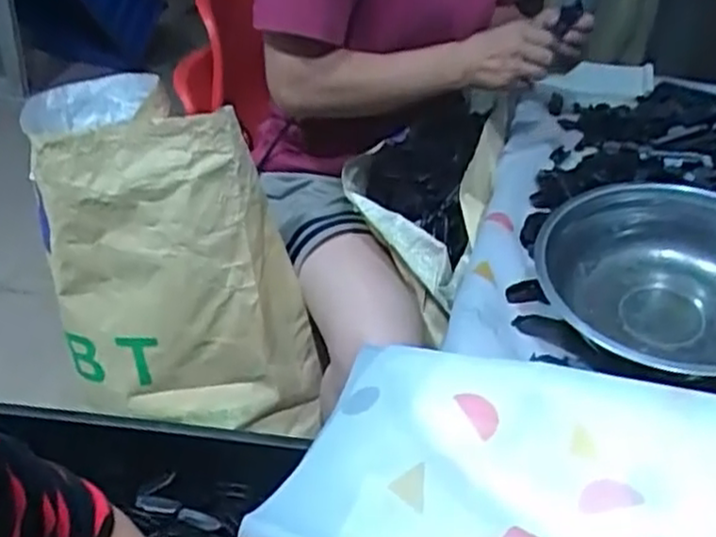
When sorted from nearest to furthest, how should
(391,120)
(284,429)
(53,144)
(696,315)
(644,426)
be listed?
(644,426) < (696,315) < (53,144) < (391,120) < (284,429)

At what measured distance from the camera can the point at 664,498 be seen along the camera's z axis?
0.420 m

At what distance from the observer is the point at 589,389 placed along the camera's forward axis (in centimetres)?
48.2

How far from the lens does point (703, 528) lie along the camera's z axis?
406 millimetres

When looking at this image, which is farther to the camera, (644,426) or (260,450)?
(260,450)

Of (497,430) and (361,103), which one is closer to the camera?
(497,430)

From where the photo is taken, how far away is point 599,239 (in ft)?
1.993

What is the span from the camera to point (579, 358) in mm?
540

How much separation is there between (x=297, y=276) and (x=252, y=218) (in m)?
0.101

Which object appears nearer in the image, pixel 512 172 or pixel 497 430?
pixel 497 430

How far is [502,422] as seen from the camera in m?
0.466

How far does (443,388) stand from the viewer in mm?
490

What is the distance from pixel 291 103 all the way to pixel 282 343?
0.291 m

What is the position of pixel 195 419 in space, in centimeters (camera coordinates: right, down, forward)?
(-19.2, 17.9, 85.7)

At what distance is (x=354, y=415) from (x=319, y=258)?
377 mm

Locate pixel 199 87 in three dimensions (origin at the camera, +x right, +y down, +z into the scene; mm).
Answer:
(-220, -251, 1004)

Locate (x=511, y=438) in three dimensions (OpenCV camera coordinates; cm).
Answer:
(9.6, 10.7, 45.4)

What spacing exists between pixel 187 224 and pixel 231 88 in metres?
0.290

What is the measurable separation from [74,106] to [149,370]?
0.359 metres

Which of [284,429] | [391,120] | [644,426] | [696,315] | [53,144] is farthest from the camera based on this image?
[284,429]

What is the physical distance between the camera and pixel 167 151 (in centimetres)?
72.9

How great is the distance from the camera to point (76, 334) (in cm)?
82.8

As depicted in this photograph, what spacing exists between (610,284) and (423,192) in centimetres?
30.5
